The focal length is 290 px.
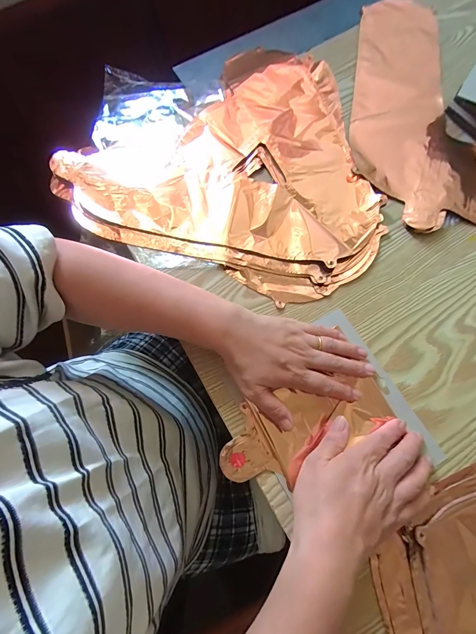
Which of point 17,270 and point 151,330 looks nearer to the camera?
point 17,270

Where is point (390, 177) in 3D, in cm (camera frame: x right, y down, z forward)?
(21.3, -19.4, 41.0)

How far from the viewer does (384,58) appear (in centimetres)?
47.2

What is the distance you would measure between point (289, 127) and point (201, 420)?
46.3cm

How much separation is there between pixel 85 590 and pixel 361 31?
77.2cm

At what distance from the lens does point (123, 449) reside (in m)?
0.295

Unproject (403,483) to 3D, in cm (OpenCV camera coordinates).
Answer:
(15.1, 15.2, 26.9)

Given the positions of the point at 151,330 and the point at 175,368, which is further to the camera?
the point at 175,368

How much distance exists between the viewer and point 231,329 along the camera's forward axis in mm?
293

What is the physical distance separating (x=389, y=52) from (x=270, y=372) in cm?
55.8

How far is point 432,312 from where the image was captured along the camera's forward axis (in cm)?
35.6

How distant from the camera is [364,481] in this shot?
0.841 ft

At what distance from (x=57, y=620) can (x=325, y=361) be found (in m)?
0.275

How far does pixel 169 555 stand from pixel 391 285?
390mm

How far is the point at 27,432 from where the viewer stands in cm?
20.2

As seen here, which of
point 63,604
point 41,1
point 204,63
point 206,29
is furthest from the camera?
point 206,29

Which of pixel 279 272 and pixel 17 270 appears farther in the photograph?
pixel 279 272

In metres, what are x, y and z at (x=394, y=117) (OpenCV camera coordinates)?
(0.235, -0.299, 0.442)

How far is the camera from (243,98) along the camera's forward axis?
43.5cm

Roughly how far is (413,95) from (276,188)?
0.918 ft

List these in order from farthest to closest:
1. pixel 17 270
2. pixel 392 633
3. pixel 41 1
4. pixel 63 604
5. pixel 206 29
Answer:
pixel 206 29 > pixel 41 1 > pixel 392 633 > pixel 17 270 > pixel 63 604

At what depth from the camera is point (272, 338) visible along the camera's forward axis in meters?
0.302

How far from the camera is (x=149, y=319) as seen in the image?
0.295 metres
